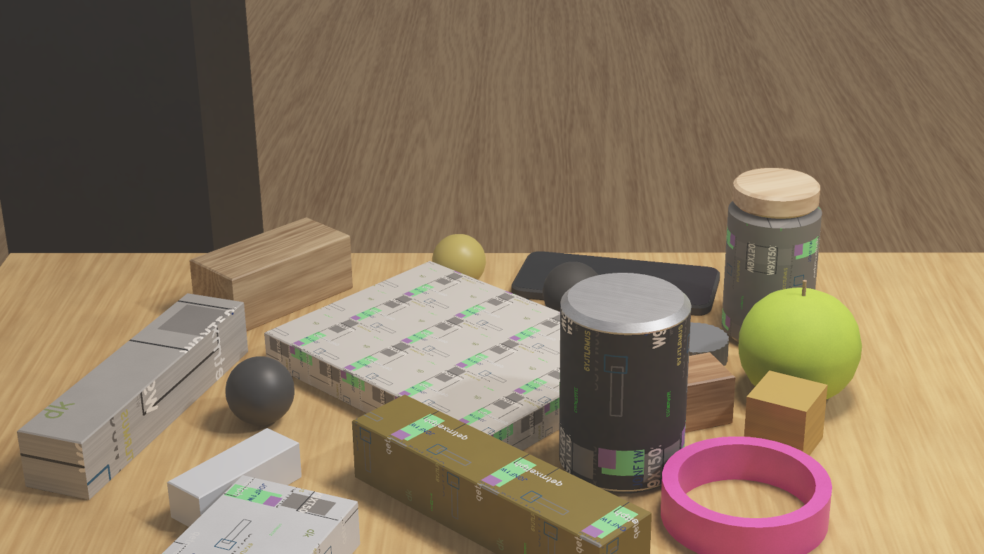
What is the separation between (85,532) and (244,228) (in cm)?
161.2

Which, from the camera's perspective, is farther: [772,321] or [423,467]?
[772,321]

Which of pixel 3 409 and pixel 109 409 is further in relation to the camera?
pixel 3 409

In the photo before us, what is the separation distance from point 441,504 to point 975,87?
10.463 ft

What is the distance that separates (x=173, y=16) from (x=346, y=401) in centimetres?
121.3

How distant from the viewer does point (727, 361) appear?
1.042 meters

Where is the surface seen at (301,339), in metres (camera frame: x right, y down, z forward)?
(-0.126, 0.041, 1.025)

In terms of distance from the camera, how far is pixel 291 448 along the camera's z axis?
2.959 ft

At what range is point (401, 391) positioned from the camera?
959mm

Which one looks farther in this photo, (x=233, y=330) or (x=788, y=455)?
(x=233, y=330)

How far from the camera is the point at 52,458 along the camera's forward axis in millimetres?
892

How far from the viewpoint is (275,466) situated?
895 millimetres

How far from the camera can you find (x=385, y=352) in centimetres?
100.6

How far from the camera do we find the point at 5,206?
7.224 ft

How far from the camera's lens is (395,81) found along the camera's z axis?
12.633 ft

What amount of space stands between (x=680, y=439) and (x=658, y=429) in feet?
0.088

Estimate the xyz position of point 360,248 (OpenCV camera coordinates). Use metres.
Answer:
(-0.249, -0.054, 2.930)

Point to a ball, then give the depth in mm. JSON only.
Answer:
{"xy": [259, 390], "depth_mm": 947}
